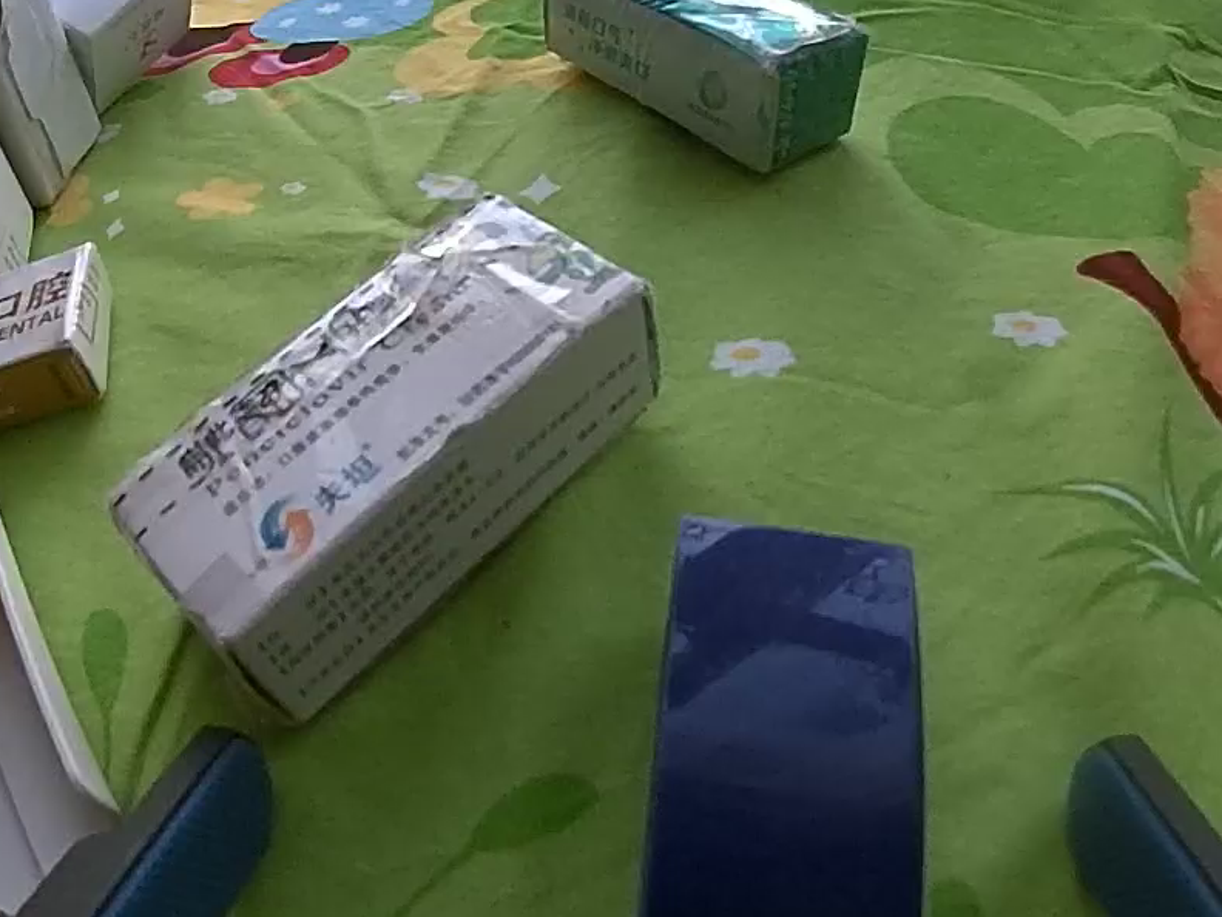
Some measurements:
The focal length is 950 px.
If the goal is to get the white carton at (343, 485) farther from the photo's vertical midline, should I tap its left or right side?
[a] left
[b] right

b

Is less or more of the white carton at (343, 485) found on the photo's right half than on its left half?
[a] more
[b] less

b

